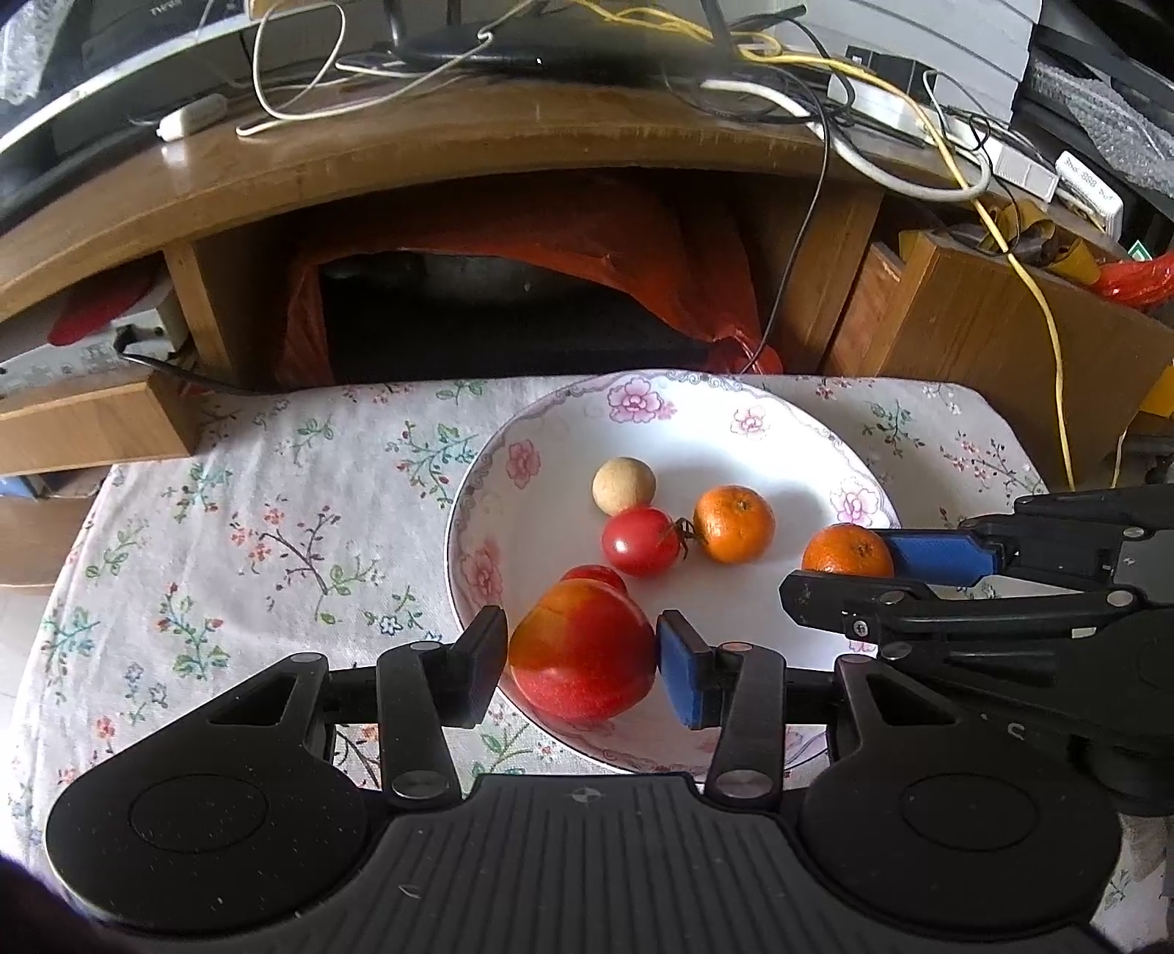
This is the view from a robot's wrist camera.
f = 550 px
### If a depth image from this camera shows near things brighter, would the red apple appear brighter than the orange at (734, 522)?
a. no
b. yes
b. yes

### To put the wooden box at (1027, 331) dead centre, is aiming the camera a bit more to the left the correct fix?
a. no
b. yes
a. no

### If a curtain were drawn across the photo starting from the right edge, would the wooden box at (1027, 331) be hidden before the centre is?
a. yes
b. no
a. yes

